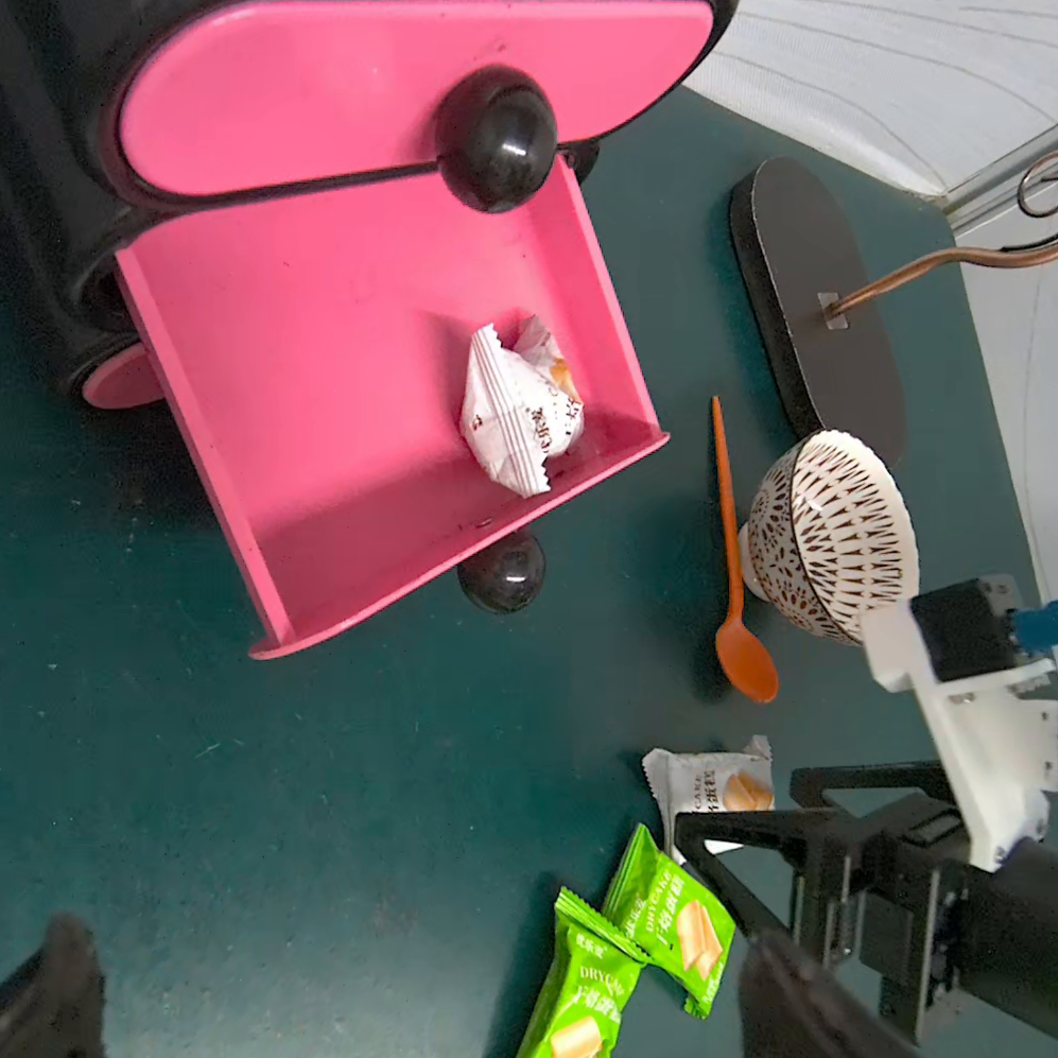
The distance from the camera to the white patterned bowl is 43 centimeters.
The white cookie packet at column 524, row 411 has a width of 4 centimeters.
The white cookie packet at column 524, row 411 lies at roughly 23 centimeters from the camera.
